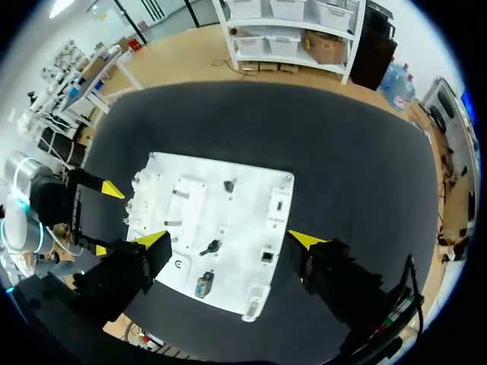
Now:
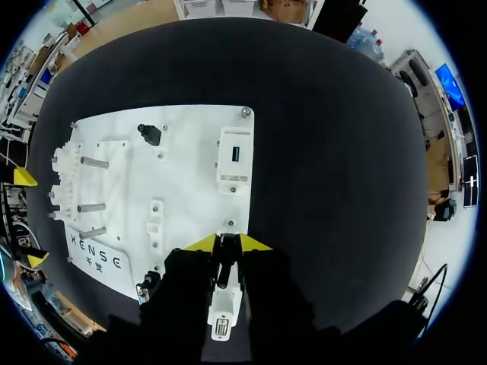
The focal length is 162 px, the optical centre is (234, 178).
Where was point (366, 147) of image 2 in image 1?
[372, 202]
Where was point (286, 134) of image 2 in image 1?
[313, 193]
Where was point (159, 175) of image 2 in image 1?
[228, 211]
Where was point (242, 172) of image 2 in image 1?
[282, 217]
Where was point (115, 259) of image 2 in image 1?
[177, 261]
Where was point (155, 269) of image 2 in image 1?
[211, 271]
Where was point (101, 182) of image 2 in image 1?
[180, 207]
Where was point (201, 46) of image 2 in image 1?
[259, 114]
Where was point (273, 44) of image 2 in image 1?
[312, 116]
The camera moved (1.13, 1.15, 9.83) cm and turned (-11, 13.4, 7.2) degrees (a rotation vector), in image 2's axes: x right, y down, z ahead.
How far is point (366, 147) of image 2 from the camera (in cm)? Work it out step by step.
Match in image 1: (372, 202)
Lens distortion: too large to triangulate
Estimated depth ≈ 16.5 cm
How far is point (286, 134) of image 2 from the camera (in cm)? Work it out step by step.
Match in image 1: (313, 193)
Lens distortion: too large to triangulate
Estimated depth ≈ 16.6 cm
